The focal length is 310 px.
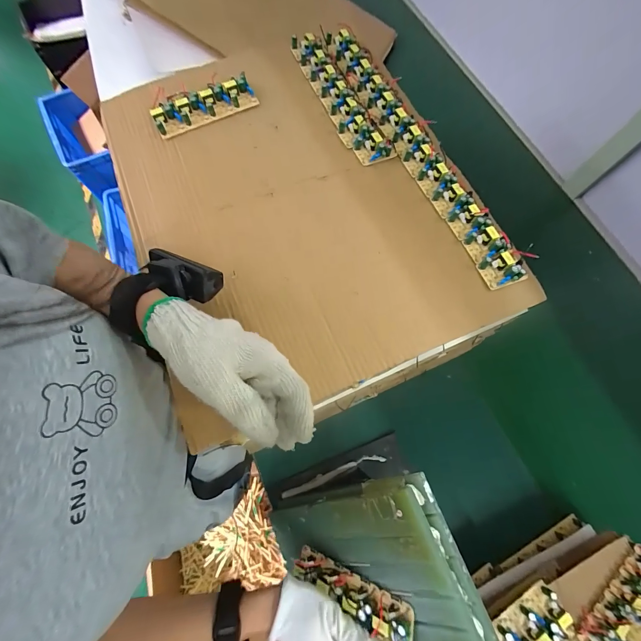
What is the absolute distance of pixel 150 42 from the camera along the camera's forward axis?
2.228ft

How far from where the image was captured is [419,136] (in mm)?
408

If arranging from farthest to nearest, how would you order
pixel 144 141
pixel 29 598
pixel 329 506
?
pixel 144 141 → pixel 329 506 → pixel 29 598

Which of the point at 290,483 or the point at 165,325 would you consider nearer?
the point at 165,325

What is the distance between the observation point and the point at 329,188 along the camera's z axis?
386 millimetres

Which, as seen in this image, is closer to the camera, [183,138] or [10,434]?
[10,434]

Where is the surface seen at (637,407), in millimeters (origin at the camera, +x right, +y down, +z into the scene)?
(629, 173, 617)

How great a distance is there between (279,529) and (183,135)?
0.539 meters

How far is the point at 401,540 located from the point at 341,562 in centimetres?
9.4

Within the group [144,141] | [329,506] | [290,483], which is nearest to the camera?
[329,506]

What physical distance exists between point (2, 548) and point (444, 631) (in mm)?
337

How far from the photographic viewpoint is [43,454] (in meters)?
0.187

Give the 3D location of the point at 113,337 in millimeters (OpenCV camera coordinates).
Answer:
(-165, 14, 248)

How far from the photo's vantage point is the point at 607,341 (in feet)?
2.062

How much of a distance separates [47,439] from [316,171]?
1.190 feet

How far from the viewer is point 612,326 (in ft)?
2.027

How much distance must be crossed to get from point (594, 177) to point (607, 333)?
30.9 centimetres

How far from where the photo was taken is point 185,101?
415 mm

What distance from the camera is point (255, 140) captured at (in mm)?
410

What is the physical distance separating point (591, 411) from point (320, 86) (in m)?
0.807

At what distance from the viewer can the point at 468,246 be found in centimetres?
36.5

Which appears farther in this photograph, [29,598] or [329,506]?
[329,506]

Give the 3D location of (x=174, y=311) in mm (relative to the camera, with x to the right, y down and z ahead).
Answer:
(-111, -7, 236)
